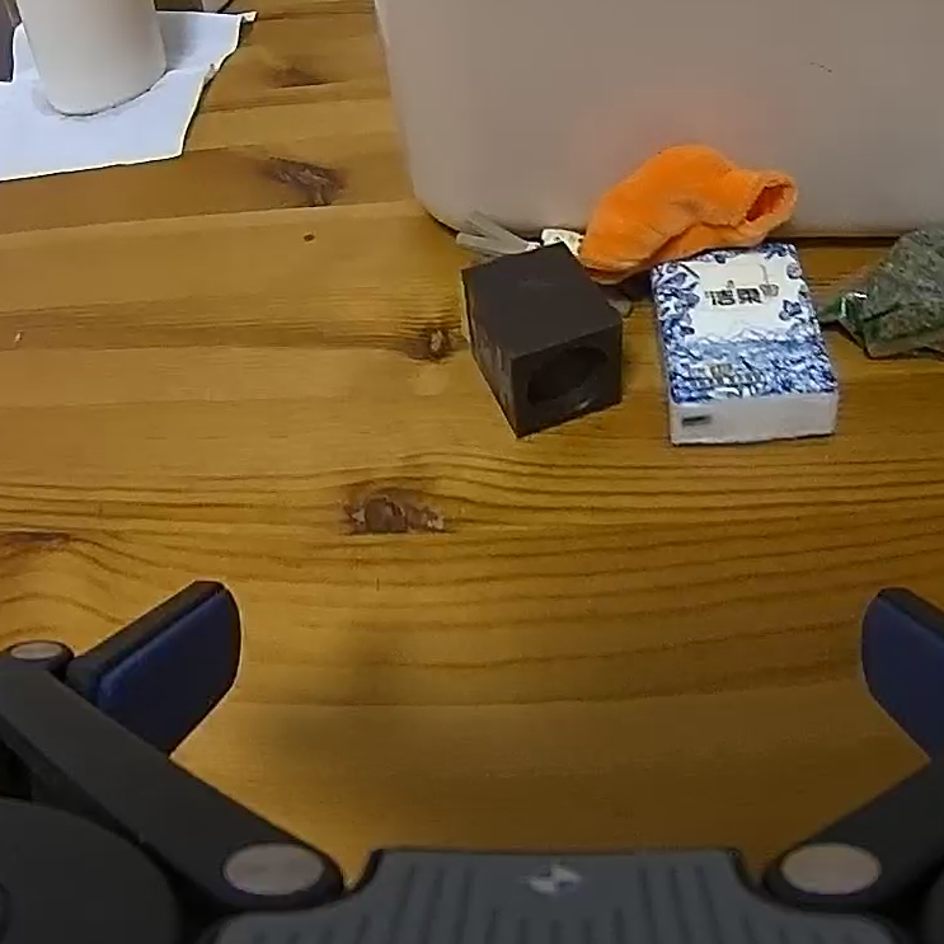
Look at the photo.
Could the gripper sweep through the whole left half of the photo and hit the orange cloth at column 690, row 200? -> no
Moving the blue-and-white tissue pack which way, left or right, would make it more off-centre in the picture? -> right
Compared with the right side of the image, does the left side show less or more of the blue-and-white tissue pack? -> less
